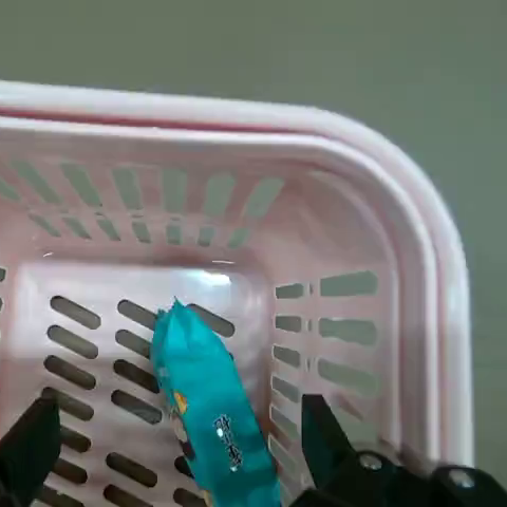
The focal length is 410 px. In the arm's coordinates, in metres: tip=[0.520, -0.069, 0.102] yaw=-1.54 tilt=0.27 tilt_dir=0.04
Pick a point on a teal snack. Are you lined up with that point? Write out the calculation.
Teal snack: pixel (209, 412)
Where the gripper would land: (188, 379)
Gap right in the picture ≈ 0.011 m
Gap up in the picture ≈ -0.016 m
Picture right, in the arm's axes = (cos(yaw), sin(yaw)) = (cos(-1.54), sin(-1.54)) = (0.031, -1.000)
Picture up, in the arm's axes = (-sin(yaw), cos(yaw)) = (1.000, 0.031)
Move = gap right * picture right + gap up * picture up = 0.011 * (0.031, -1.000) + (-0.016) * (1.000, 0.031) = (-0.016, -0.011) m
Target = tip + move = (0.520, -0.069) + (-0.016, -0.011) = (0.504, -0.080) m
Length of the move = sqrt((-0.016)^2 + (-0.011)^2) = 0.019 m
Lined up (within 0.02 m)? 0.019 < 0.02, so yes
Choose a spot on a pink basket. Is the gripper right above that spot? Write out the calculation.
Pink basket: pixel (373, 265)
Where the gripper would land: (188, 379)
Gap right in the picture ≈ 0.058 m
Gap up in the picture ≈ 0.045 m
Picture right, in the arm's axes = (cos(yaw), sin(yaw)) = (cos(-1.54), sin(-1.54)) = (0.031, -1.000)
Picture up, in the arm's axes = (-sin(yaw), cos(yaw)) = (1.000, 0.031)
Move = gap right * picture right + gap up * picture up = 0.058 * (0.031, -1.000) + 0.045 * (1.000, 0.031) = (0.047, -0.057) m
Target = tip + move = (0.520, -0.069) + (0.047, -0.057) = (0.567, -0.126) m
Length of the move = sqrt(0.047^2 + (-0.057)^2) = 0.074 m
Lined up (within 0.02 m)? 0.074 >= 0.02, so no
